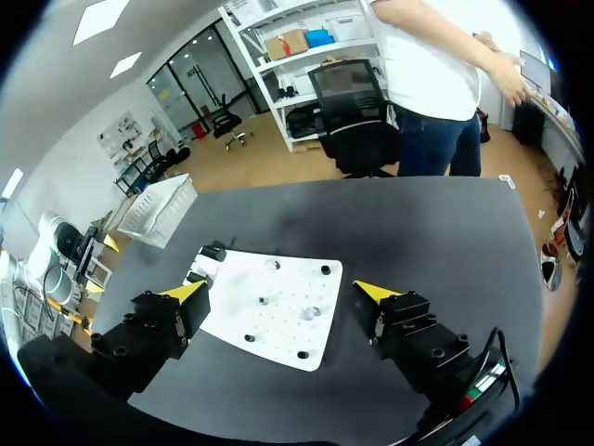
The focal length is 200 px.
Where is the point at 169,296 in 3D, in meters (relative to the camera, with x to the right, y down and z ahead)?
(-0.054, 0.037, 0.074)

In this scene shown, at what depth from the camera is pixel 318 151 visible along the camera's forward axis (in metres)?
1.904

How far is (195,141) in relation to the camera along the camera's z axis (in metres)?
4.395

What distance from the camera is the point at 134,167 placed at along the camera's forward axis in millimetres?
3018

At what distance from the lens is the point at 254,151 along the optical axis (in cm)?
245.7

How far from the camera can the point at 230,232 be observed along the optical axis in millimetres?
411

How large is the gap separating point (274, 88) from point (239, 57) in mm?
1578

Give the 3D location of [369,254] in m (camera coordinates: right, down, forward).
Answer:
(0.122, 0.055, 0.265)

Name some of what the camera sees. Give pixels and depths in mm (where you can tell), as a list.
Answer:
- box (157, 209)
- board (277, 325): 238 mm

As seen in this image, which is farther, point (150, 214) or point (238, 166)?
point (238, 166)

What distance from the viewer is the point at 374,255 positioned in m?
0.261

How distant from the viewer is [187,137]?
4.320 m

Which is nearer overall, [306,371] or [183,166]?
[306,371]

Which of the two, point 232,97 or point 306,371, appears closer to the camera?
point 306,371

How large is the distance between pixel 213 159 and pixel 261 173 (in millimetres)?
1310

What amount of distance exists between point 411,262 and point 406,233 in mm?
50

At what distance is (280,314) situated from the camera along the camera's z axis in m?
0.248

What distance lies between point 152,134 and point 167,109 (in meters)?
0.766
